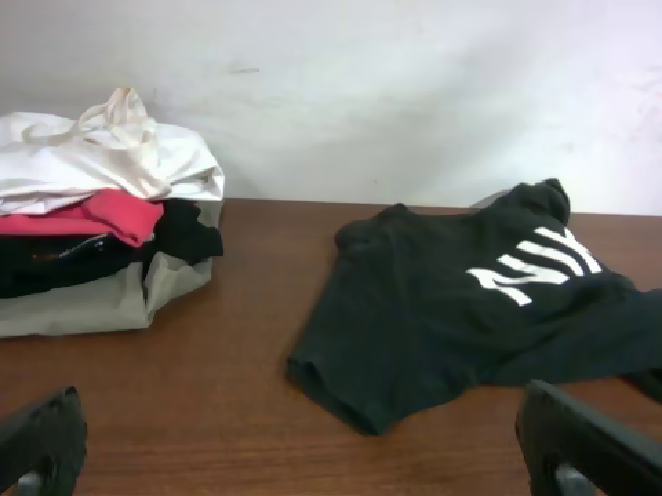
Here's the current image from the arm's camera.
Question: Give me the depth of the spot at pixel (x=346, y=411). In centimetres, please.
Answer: About 31.6 centimetres from the camera.

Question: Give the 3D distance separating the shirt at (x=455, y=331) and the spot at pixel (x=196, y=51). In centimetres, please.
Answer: approx 42.8 centimetres

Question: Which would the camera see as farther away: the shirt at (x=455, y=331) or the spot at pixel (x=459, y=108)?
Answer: The spot at pixel (x=459, y=108) is the farther one.

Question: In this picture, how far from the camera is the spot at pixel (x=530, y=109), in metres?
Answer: That's 0.603 metres.

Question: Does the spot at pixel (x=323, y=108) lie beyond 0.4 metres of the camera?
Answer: Yes

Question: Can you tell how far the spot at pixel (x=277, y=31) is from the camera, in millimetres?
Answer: Approximately 524 millimetres.

